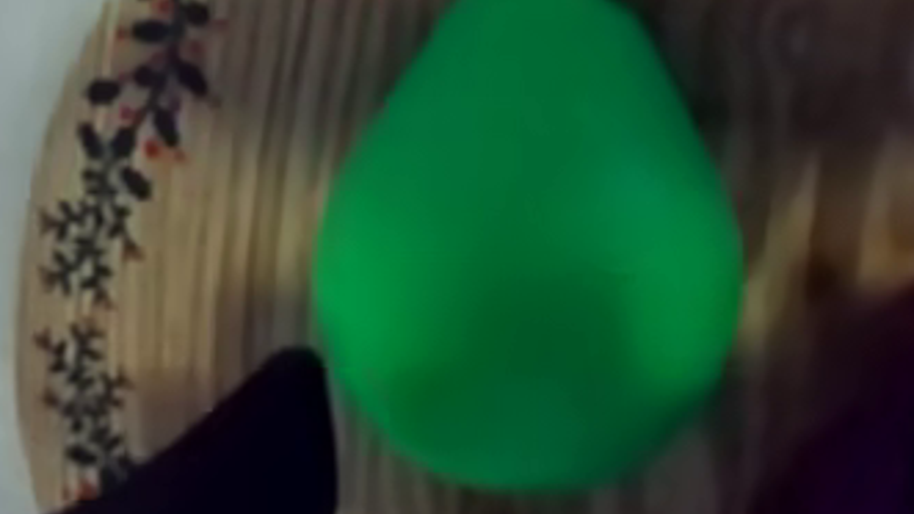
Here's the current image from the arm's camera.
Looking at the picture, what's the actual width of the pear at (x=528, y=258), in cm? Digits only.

6.5

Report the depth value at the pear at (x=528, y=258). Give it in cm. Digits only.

15.1

